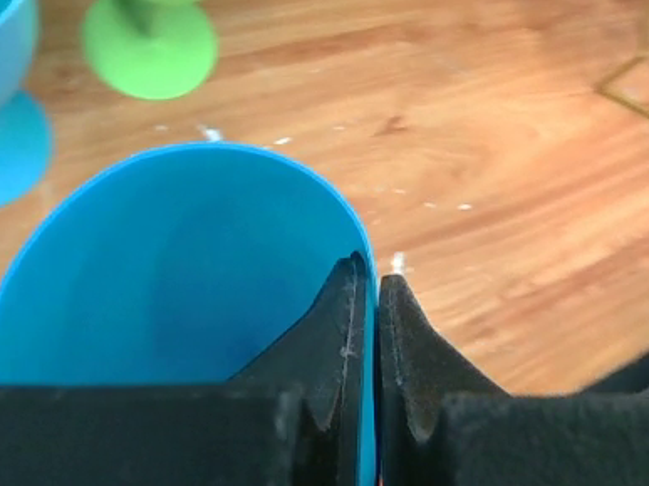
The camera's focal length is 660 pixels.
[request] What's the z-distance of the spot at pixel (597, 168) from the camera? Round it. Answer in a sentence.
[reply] From the viewpoint of this photo, the spot at pixel (597, 168) is 0.47 m away.
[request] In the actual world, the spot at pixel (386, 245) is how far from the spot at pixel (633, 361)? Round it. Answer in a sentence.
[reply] The Euclidean distance from the spot at pixel (386, 245) to the spot at pixel (633, 361) measures 0.20 m.
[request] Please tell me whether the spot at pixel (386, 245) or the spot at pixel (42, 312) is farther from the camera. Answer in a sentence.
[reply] As for the spot at pixel (386, 245) and the spot at pixel (42, 312), the farther away is the spot at pixel (386, 245).
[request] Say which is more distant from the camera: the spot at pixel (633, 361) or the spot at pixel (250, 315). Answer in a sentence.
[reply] Of the spot at pixel (633, 361) and the spot at pixel (250, 315), the more remote from the camera is the spot at pixel (633, 361).
